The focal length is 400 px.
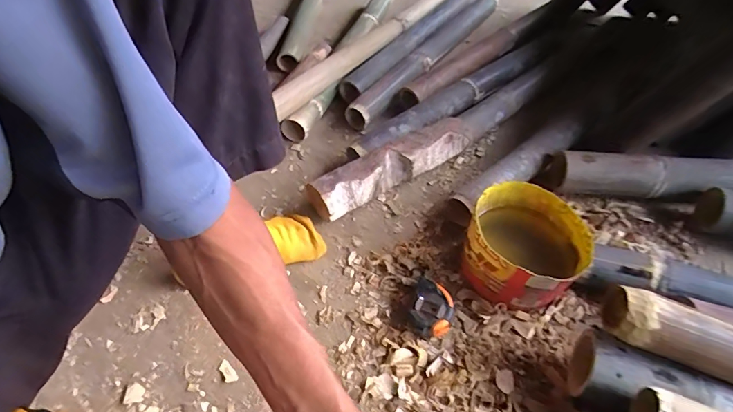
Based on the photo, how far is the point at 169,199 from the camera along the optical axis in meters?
0.24

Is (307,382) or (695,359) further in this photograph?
(695,359)

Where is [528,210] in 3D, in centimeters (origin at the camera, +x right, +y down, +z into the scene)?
(23.7, 0.7, 57.8)

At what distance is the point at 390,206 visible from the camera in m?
0.67

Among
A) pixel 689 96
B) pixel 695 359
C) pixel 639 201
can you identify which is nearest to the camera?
pixel 695 359

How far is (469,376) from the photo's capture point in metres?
0.48

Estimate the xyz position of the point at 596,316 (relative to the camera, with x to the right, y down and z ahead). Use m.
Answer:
(0.307, 0.148, 0.529)

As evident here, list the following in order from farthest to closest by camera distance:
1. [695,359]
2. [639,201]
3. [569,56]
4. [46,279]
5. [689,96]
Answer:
[569,56] → [639,201] → [689,96] → [695,359] → [46,279]

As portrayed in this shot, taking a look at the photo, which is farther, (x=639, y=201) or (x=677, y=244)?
(x=639, y=201)

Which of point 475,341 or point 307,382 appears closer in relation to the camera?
point 307,382

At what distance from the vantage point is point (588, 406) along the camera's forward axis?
44.2 centimetres

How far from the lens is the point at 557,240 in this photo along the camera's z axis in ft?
1.82

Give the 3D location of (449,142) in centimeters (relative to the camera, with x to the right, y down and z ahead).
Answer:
(14.6, -11.1, 69.5)

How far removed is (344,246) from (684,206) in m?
0.54

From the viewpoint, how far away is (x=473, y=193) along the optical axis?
23.65 inches

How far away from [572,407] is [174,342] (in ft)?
1.62

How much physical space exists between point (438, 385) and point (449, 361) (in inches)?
1.29

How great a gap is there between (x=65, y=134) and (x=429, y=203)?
0.53 metres

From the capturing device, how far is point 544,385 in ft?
1.55

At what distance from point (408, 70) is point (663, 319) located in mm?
642

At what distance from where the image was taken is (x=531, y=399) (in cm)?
45.8

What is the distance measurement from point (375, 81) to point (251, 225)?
0.61m

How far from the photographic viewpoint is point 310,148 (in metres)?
0.76
